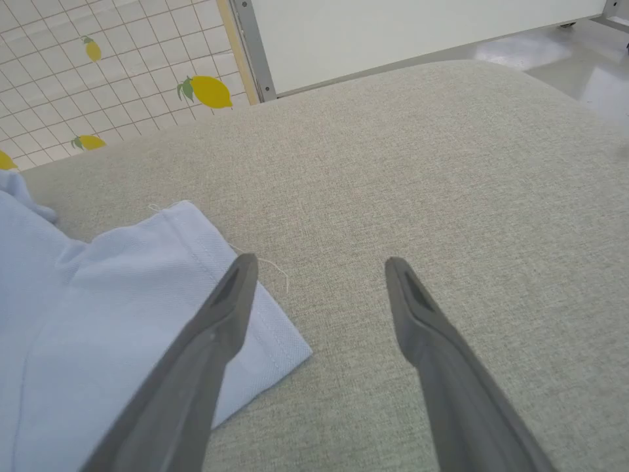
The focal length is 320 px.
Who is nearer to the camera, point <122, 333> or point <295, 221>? point <122, 333>
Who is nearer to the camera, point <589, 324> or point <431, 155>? point <589, 324>
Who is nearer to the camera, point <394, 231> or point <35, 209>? point <394, 231>
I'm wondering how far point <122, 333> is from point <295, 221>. roughly 115 mm
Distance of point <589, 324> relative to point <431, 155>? roughly 143 mm
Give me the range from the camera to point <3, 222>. roughly 198 mm
